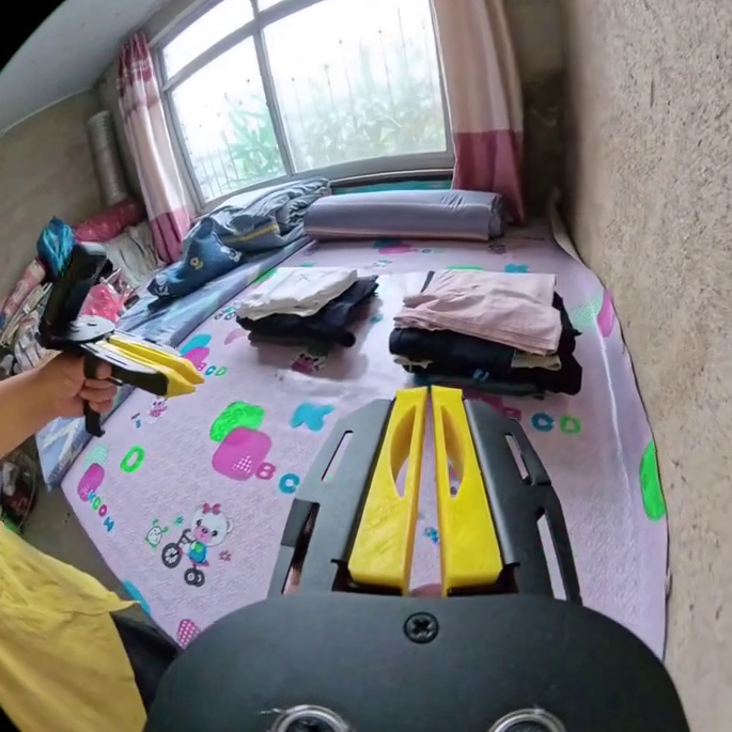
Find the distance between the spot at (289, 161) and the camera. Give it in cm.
Its depth is about 205.2cm.
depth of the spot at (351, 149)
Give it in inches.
About 72.2in.
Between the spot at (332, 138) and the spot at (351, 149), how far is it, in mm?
165mm
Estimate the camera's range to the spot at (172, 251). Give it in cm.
256.6cm or so.
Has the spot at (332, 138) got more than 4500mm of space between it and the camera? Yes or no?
No
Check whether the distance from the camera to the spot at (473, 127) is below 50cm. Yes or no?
No
